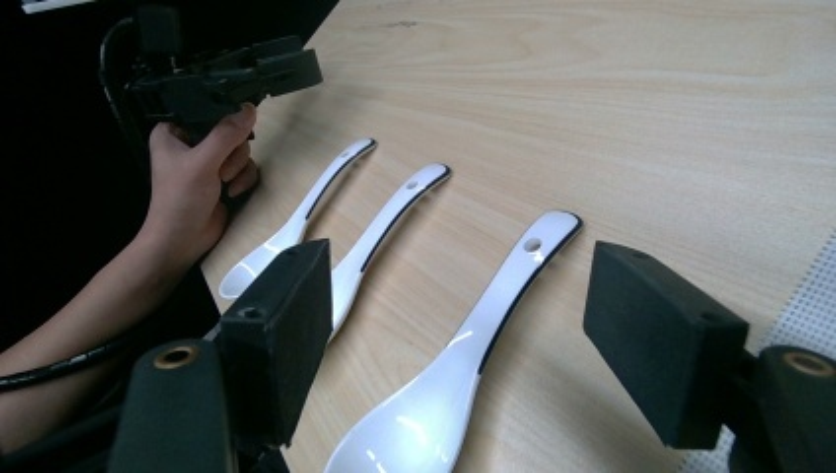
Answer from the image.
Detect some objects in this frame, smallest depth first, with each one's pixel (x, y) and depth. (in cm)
gray mesh mat: [809, 318]; 10.8 cm
white ceramic spoon: [420, 428]; 14.3 cm
white ceramic spoon: [346, 278]; 21.1 cm
white ceramic spoon: [249, 269]; 26.3 cm

